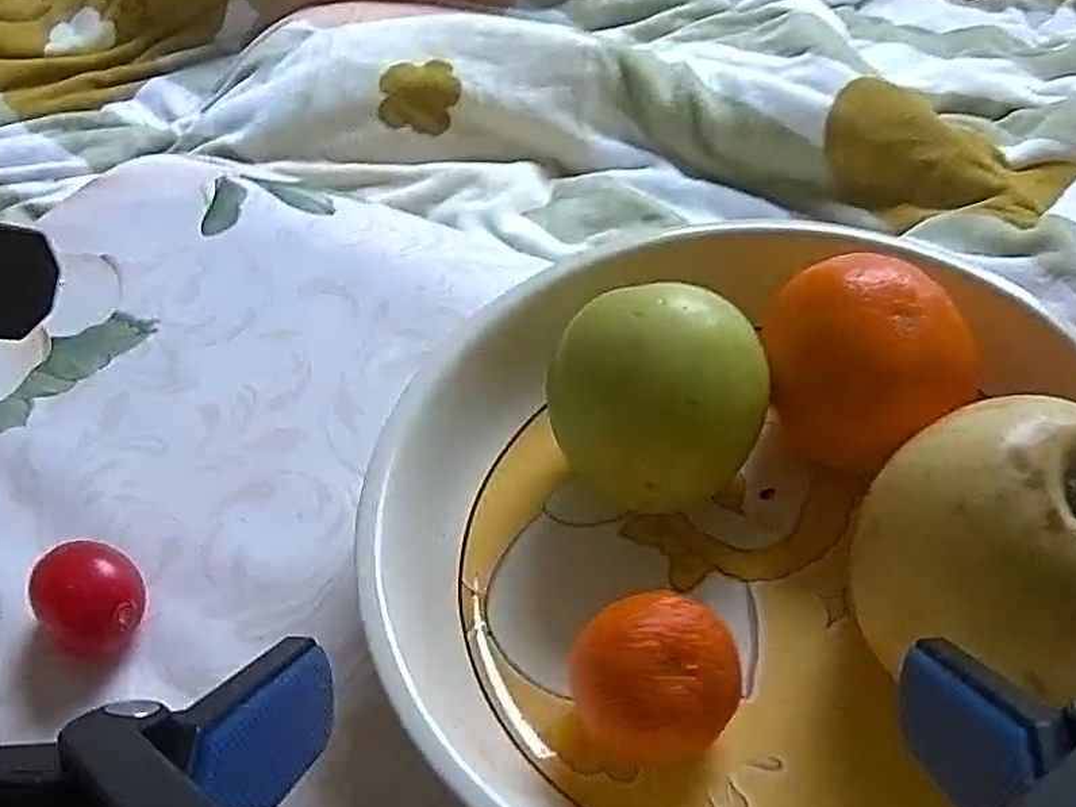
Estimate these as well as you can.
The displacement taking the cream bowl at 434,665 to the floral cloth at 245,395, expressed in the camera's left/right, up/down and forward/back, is 3in to the left, 2in up and 4in forward.
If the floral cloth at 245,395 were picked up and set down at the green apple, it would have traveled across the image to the right.
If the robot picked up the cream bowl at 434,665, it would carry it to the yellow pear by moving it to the right in the frame.
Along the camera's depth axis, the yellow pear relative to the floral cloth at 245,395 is closer.
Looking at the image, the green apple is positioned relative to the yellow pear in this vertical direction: up.
